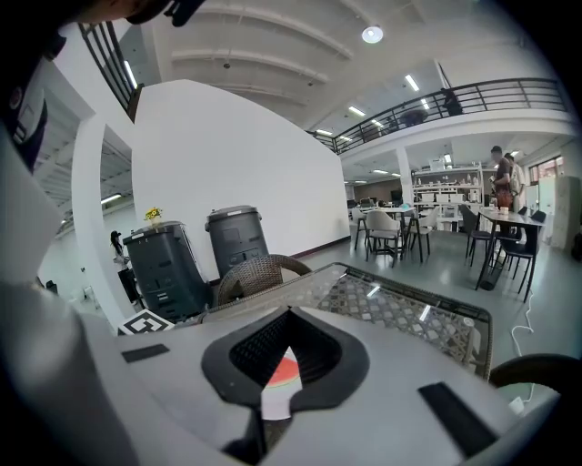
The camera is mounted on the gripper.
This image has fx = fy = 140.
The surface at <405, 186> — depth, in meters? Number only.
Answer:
2.760
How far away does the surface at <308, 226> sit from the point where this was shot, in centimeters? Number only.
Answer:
238.1
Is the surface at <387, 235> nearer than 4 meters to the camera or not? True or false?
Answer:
True.
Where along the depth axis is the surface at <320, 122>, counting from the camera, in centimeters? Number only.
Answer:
459.7
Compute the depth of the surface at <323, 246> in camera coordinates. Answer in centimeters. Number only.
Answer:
259.5
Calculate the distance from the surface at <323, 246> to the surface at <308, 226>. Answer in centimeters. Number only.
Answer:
52.4
